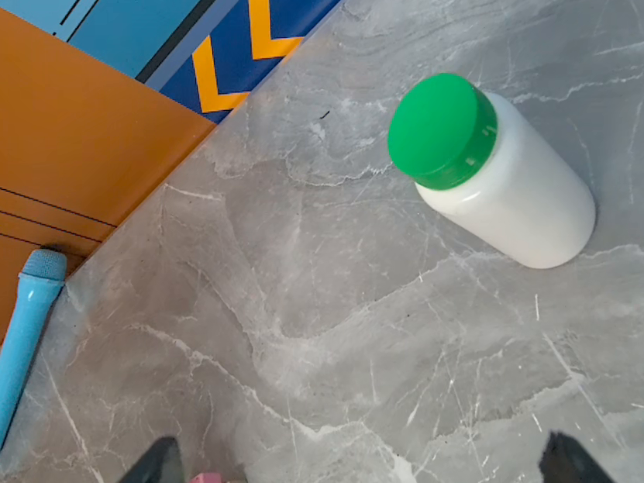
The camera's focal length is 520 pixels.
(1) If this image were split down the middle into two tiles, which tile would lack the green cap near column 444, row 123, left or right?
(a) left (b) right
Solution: (a)
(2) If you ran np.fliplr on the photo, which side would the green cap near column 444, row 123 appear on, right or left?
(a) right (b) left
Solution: (b)
